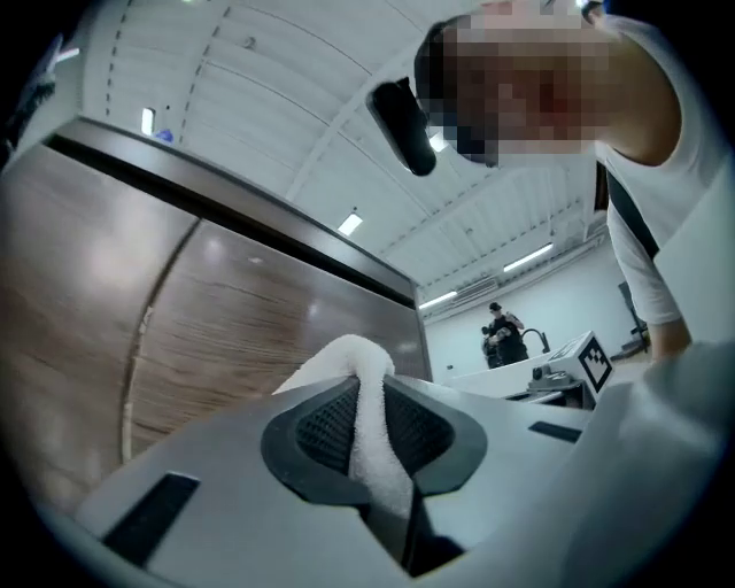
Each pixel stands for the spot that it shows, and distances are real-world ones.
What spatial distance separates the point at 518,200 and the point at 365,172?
2.575 metres

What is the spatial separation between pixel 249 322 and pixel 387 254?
3358 mm

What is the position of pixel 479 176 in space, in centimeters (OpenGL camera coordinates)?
(160.1, 169.9, -198.5)

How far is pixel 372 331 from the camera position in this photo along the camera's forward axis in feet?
0.788

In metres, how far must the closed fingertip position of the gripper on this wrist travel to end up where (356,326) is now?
0.118

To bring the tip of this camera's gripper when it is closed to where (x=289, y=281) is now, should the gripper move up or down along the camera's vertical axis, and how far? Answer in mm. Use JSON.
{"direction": "up", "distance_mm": 66}

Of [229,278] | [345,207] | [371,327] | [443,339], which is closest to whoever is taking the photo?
[229,278]

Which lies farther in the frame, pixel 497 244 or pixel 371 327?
pixel 497 244

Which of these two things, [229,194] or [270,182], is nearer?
[229,194]

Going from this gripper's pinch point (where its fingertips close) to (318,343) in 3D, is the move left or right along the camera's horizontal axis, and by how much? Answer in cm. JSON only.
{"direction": "left", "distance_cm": 6.2}

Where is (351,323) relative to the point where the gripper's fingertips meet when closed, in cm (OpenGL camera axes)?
(-3.0, 1.5, -11.2)

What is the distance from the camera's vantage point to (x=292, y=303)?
17.7 cm

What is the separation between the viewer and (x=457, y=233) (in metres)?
3.013

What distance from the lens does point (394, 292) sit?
0.316 m

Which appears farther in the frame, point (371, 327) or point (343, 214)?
point (343, 214)

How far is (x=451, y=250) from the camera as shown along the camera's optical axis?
135.75 inches

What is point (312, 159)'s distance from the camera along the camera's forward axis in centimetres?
176.5

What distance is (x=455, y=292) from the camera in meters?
4.557

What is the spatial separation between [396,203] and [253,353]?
2870 millimetres

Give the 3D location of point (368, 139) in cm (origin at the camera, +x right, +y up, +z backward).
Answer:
(-0.8, 186.4, -169.8)

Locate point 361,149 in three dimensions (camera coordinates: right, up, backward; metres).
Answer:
(-0.094, 1.797, -1.811)

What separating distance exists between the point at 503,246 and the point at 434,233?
5.618 feet

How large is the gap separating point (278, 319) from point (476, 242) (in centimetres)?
394.8

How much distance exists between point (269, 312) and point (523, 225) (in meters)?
4.213

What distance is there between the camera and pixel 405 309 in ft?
1.034

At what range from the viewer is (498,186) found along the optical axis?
6.433ft

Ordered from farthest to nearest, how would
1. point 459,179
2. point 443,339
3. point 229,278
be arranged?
point 443,339 > point 459,179 > point 229,278
